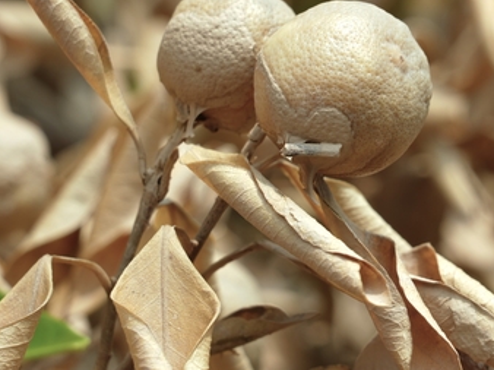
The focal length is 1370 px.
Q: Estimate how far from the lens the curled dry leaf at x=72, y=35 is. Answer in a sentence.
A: It's about 36.0 centimeters away.
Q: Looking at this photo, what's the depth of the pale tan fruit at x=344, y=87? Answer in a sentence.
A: That's 33.2 centimeters.
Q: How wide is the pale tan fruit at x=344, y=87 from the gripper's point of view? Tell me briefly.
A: Best guess: 4.3 centimeters.
